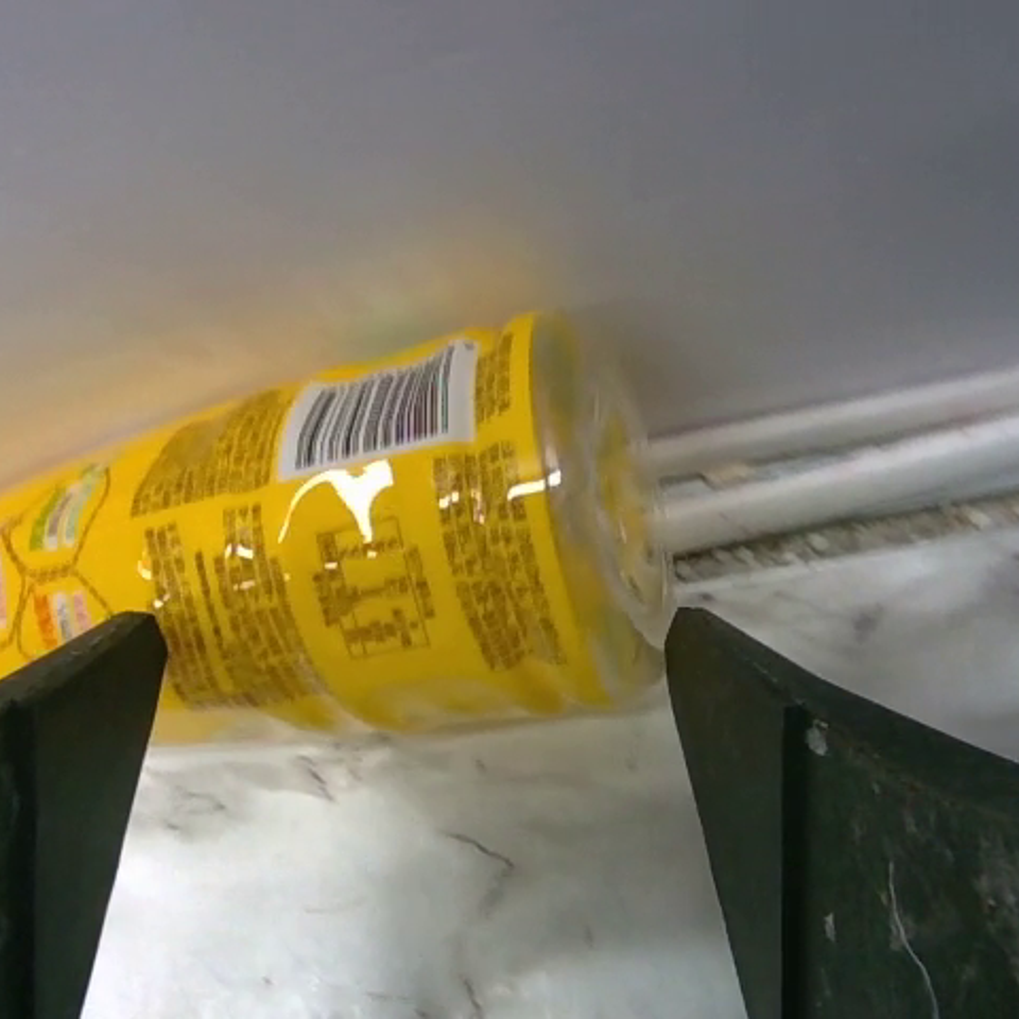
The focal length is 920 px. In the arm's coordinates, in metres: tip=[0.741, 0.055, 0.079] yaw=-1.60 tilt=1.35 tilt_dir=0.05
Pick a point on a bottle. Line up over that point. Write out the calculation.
Bottle: at (376, 531)
Spot straight below the gripper: (412, 629)
Offset right in the image ≈ 0.005 m (as if seen from straight overhead; perspective puts the point's pixel left of the landing spot)
Offset up in the image ≈ 0.005 m
Image right, in the arm's axes = (cos(yaw), sin(yaw)) = (cos(-1.60), sin(-1.60)) = (-0.029, -1.000)
Image up, in the arm's axes = (-sin(yaw), cos(yaw)) = (1.000, -0.029)
Move = offset right * image right + offset up * image up = 0.005 * (-0.029, -1.000) + 0.005 * (1.000, -0.029) = (0.005, -0.005) m
Goal = tip + move = (0.741, 0.055) + (0.005, -0.005) = (0.746, 0.050) m
Distance to move = sqrt(0.005^2 + (-0.005)^2) = 0.007 m
Lined up before moving (within 0.02 m)? 0.007 < 0.02, so yes
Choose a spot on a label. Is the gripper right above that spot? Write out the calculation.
Label: at (393, 412)
Spot straight below the gripper: (412, 629)
Offset right in the image ≈ 0.008 m (as if seen from straight overhead; perspective puts the point's pixel left of the landing spot)
Offset up in the image ≈ 0.022 m
Image right, in the arm's axes = (cos(yaw), sin(yaw)) = (cos(-1.60), sin(-1.60)) = (-0.029, -1.000)
Image up, in the arm's axes = (-sin(yaw), cos(yaw)) = (1.000, -0.029)
Move = offset right * image right + offset up * image up = 0.008 * (-0.029, -1.000) + 0.022 * (1.000, -0.029) = (0.022, -0.009) m
Goal = tip + move = (0.741, 0.055) + (0.022, -0.009) = (0.763, 0.046) m
Distance to move = sqrt(0.022^2 + (-0.009)^2) = 0.024 m
Lined up (within 0.02 m)? 0.024 >= 0.02, so no
